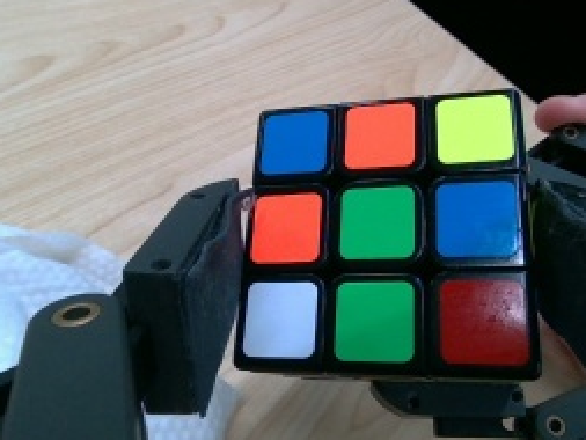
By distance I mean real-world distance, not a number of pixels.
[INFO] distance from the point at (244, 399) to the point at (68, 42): 203 millimeters.
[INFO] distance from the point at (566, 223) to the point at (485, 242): 14 millimeters.
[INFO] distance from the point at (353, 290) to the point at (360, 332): 8 millimeters.
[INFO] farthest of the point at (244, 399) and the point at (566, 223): The point at (244, 399).
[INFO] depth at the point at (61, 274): 167 millimeters.
